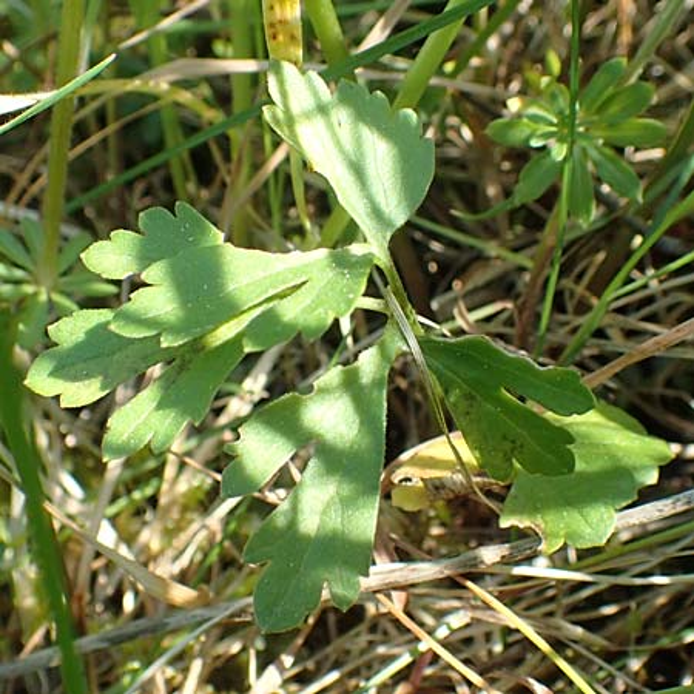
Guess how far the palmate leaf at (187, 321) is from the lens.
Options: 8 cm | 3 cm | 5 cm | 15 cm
15 cm
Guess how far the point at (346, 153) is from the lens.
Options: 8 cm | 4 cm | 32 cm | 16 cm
16 cm
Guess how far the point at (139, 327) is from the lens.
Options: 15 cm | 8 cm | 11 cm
15 cm
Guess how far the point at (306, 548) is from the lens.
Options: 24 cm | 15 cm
15 cm
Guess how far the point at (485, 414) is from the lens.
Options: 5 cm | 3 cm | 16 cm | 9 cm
16 cm
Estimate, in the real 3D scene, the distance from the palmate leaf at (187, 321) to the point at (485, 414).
3 cm
